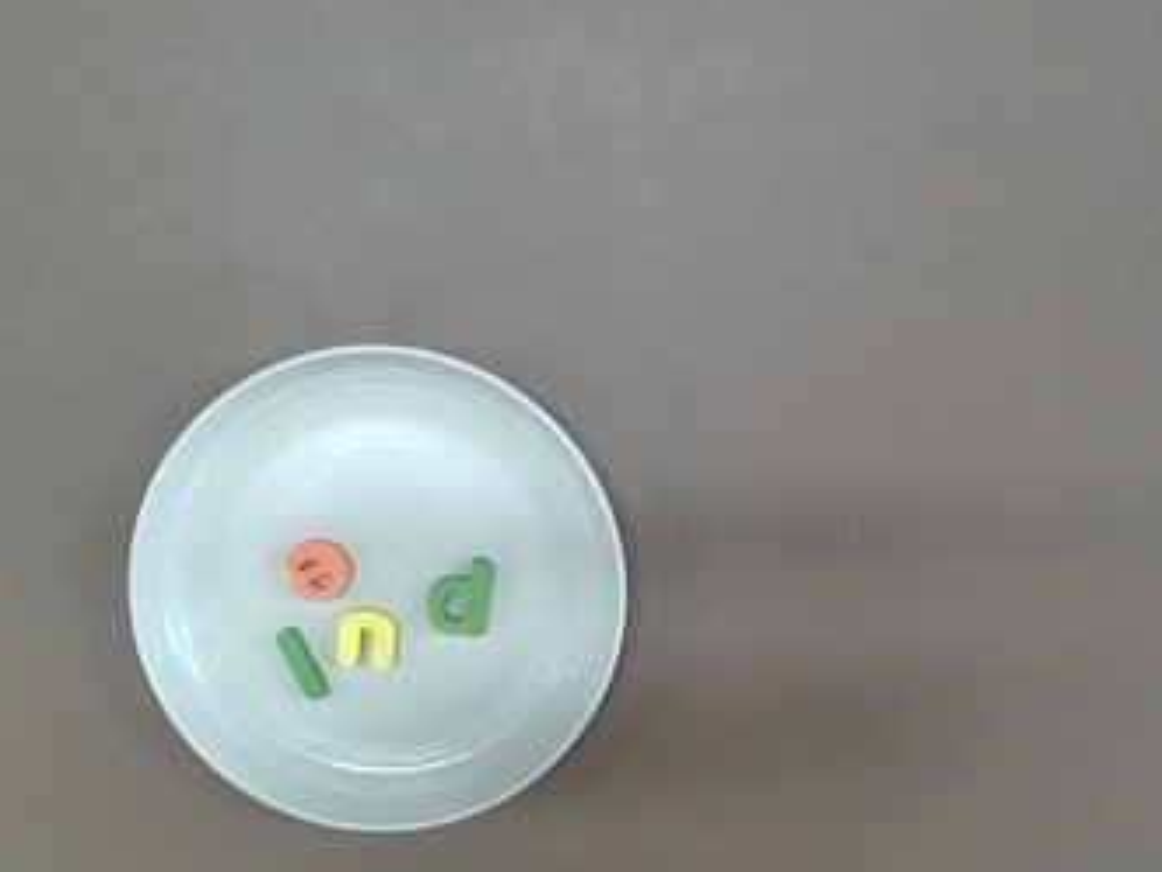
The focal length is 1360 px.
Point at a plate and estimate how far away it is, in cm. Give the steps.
Position in the image: (379, 548)
Edges: (131, 588), (624, 588)
Size in pixels = 624 - 131 = 493 px
True size ≈ 19.7 cm
Depth = focal length × true size / size in pixels = 1360 × 19.7 / 493 = 54.3 cm
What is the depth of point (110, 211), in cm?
54.2
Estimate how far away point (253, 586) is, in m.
0.56
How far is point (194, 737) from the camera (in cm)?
54.6
